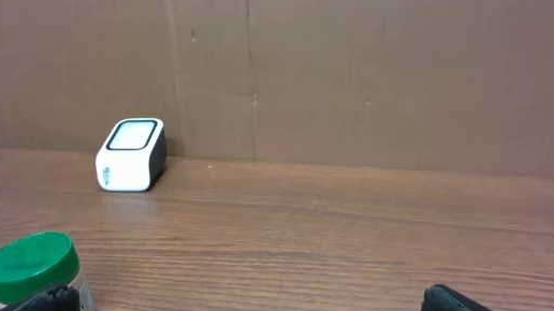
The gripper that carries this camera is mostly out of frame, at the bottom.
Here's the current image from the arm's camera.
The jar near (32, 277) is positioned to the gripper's left.
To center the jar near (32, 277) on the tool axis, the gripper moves 172 millimeters left and 110 millimeters down.
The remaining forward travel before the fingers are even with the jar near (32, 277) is 133 millimeters.
